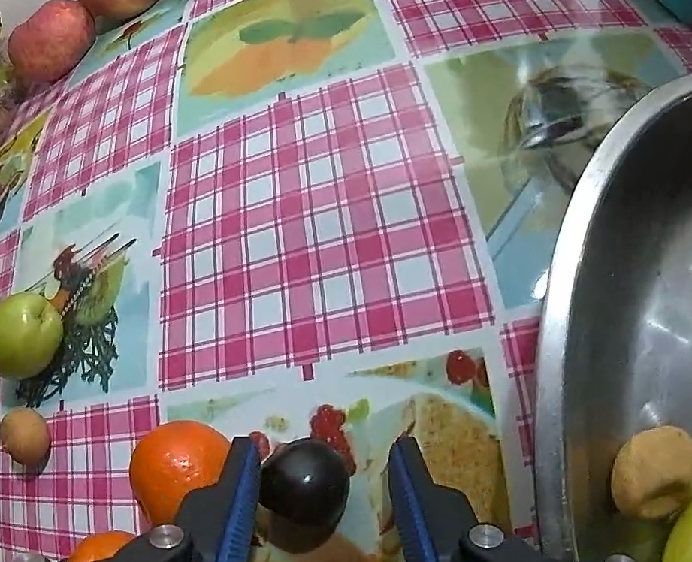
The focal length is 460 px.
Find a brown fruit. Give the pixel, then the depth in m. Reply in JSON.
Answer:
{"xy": [657, 472], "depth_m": 0.087}

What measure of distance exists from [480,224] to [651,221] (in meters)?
0.06

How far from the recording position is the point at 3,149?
0.30 m

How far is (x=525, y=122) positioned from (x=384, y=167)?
0.188 ft

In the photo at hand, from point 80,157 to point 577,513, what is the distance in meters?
0.29

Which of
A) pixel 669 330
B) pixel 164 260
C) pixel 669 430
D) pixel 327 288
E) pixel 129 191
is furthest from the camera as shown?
pixel 129 191

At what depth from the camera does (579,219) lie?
106 mm

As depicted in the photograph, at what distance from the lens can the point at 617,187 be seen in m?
0.11

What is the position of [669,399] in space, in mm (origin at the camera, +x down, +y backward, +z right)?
(31, -108, 96)

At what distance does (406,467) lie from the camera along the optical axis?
0.326 feet

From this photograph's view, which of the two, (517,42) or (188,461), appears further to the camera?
(517,42)

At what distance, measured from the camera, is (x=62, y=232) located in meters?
0.22

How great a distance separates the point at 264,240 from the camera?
170 mm

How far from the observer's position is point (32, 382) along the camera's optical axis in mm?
186

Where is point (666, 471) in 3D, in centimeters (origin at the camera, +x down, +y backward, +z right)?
(4.3, -8.5, 7.9)

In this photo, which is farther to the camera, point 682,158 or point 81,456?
point 81,456

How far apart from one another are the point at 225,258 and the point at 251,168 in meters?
0.04

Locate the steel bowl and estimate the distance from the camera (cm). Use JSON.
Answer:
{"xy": [570, 342], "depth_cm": 9.6}

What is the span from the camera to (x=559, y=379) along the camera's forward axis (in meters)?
0.09
